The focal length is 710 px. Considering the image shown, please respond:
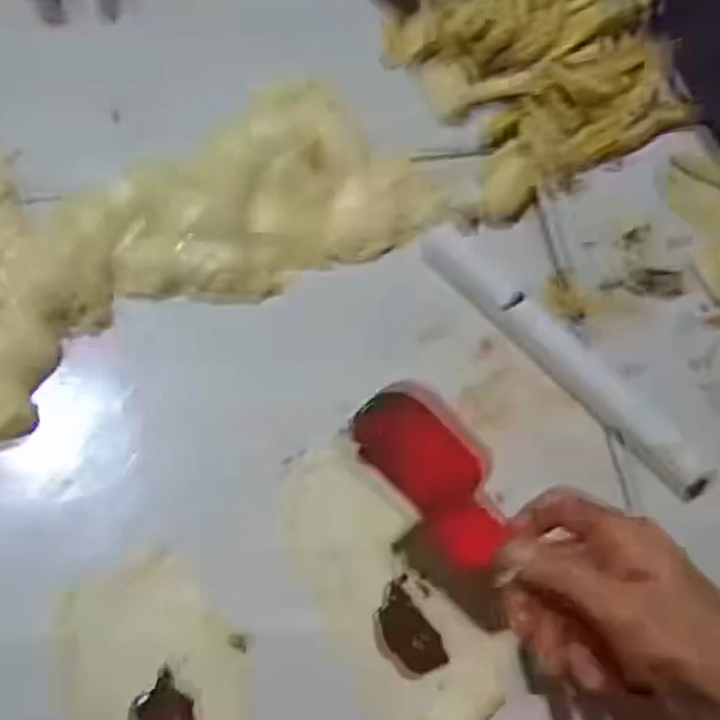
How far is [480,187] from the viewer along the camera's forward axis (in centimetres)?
53.4

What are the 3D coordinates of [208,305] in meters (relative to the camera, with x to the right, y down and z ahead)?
(-0.102, -0.036, 0.474)

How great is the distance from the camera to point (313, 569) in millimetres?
426

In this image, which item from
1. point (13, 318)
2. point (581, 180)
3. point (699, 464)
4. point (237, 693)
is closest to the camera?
point (237, 693)

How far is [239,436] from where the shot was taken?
442 mm

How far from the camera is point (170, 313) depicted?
468 millimetres

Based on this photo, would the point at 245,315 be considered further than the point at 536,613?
Yes

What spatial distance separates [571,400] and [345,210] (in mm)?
201

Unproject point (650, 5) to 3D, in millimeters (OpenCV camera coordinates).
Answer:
(213, -261, 580)

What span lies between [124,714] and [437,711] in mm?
176

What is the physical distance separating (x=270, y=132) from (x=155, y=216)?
105 mm

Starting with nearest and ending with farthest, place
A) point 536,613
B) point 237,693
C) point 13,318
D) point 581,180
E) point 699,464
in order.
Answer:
point 536,613, point 237,693, point 13,318, point 699,464, point 581,180

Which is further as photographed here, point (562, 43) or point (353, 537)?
point (562, 43)

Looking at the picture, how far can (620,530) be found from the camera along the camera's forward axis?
0.342 m

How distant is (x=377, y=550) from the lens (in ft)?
1.448

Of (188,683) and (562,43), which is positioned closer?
(188,683)

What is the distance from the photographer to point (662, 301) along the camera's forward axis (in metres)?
0.529

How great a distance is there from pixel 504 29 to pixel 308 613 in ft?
1.441

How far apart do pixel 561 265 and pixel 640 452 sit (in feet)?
0.460

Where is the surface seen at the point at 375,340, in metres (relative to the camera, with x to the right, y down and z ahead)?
(0.009, -0.012, 0.479)

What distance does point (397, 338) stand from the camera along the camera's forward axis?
1.587 ft

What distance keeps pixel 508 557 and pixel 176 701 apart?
0.201 meters

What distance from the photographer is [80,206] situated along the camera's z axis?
0.474 m
